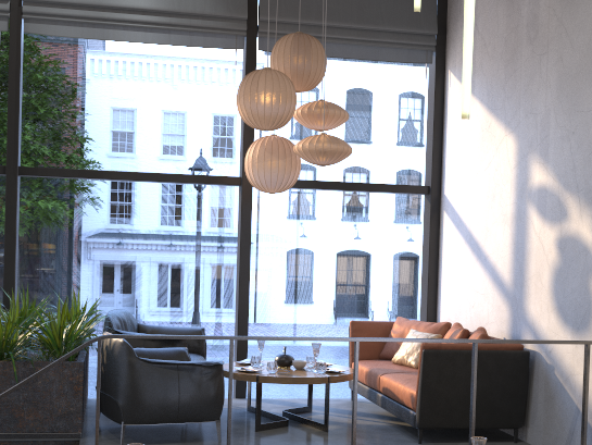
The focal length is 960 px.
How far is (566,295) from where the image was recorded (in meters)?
6.57

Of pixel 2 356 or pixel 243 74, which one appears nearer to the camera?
pixel 2 356

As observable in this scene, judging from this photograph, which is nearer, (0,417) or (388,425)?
(0,417)

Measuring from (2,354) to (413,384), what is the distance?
9.80 ft

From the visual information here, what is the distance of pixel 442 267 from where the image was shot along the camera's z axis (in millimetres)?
9080

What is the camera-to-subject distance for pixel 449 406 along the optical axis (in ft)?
22.6

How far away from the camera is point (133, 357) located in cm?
655

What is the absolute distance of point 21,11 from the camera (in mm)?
8535

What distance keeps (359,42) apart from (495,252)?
2524 mm

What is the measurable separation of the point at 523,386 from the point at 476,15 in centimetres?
337

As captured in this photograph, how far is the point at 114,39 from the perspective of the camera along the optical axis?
8714 millimetres

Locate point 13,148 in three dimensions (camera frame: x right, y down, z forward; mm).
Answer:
(-2458, -638, 8495)

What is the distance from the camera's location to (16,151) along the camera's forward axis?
8.50 meters

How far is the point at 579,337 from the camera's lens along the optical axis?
636cm

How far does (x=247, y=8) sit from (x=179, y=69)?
1738 cm

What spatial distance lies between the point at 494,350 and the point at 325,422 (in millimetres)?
1404

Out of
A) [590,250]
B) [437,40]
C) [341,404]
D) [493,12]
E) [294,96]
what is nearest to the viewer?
[590,250]

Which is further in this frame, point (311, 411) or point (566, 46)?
point (311, 411)

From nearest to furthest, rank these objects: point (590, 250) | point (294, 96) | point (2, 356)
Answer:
point (590, 250) < point (2, 356) < point (294, 96)

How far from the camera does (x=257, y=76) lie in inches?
291

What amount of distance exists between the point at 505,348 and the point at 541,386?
37cm

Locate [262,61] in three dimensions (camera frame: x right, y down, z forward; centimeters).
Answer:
(-91, -438, 2666)

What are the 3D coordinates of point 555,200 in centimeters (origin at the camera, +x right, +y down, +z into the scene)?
(184, -15, 681)
